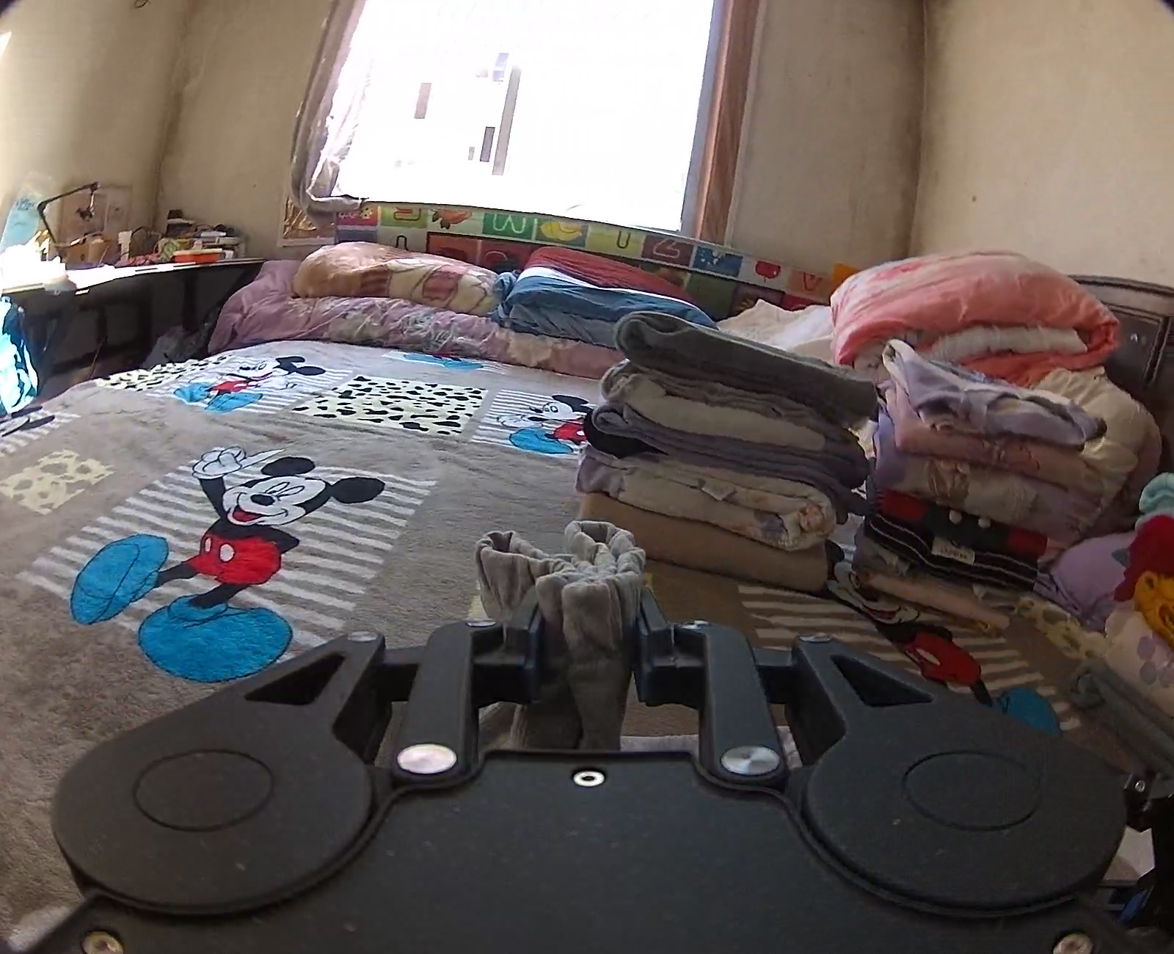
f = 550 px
Q: Quick one: is the grey garment at pixel (658, 343) under 5.8 centimetres wide? Return a boolean.
A: true
Q: depth from camera for the grey garment at pixel (658, 343)
A rough figure will do.
A: around 47 centimetres
